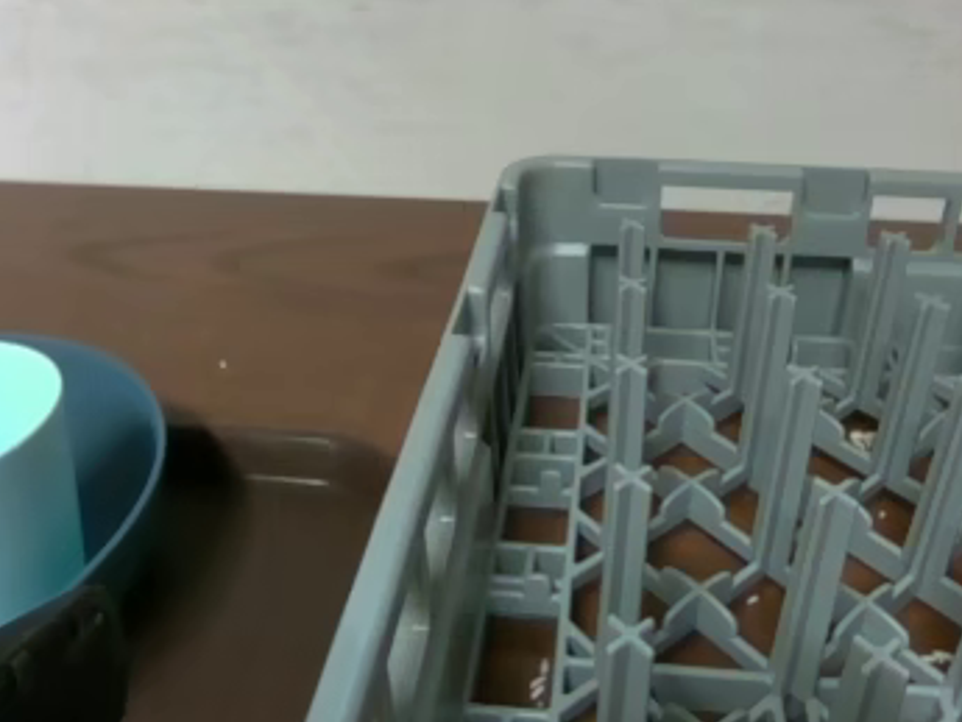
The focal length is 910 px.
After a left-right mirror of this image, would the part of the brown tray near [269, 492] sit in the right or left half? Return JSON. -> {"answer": "right"}
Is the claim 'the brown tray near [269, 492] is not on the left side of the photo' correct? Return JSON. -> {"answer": "no"}
